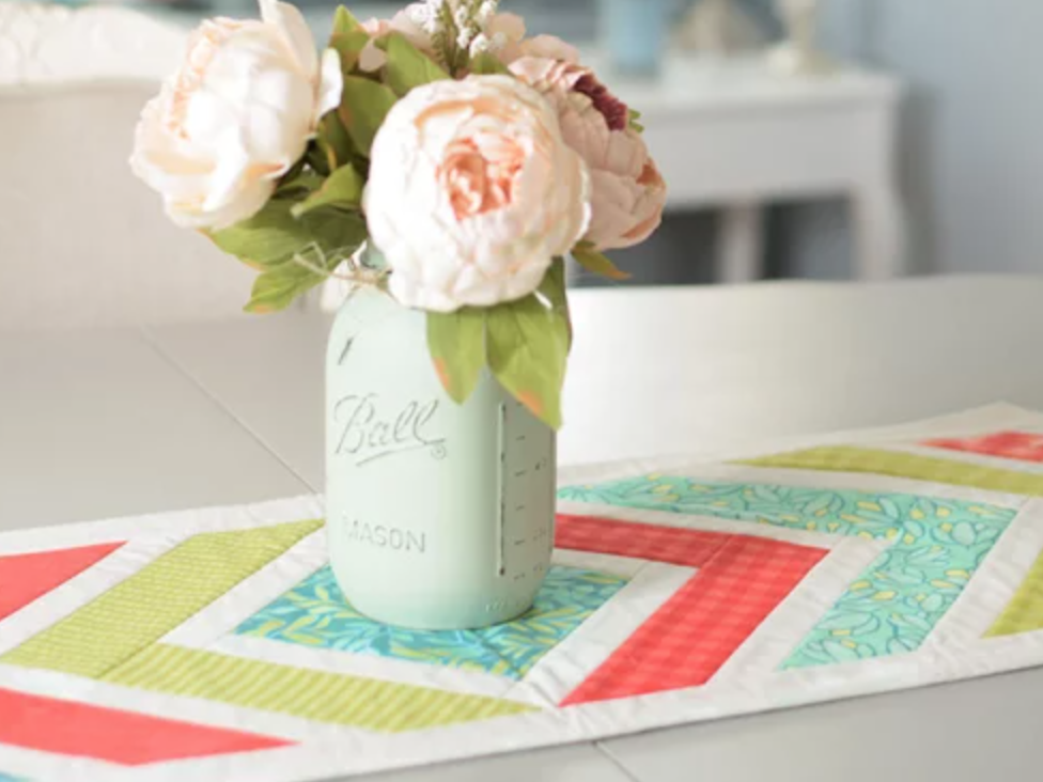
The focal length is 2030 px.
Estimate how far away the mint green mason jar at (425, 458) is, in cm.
85.7
